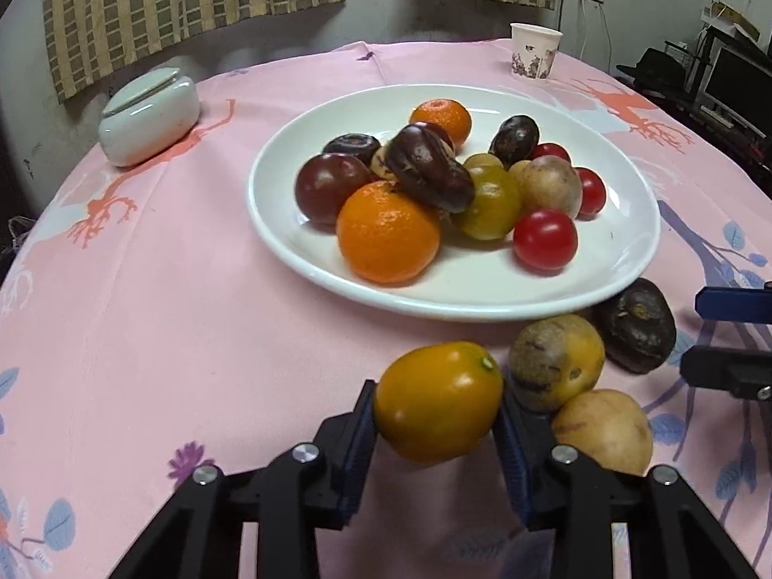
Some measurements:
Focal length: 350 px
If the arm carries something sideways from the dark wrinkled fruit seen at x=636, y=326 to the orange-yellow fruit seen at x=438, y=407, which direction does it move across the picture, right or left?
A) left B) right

A

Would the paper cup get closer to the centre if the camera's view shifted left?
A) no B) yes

A

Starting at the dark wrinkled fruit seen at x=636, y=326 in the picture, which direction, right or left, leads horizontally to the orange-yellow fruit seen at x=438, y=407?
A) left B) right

A

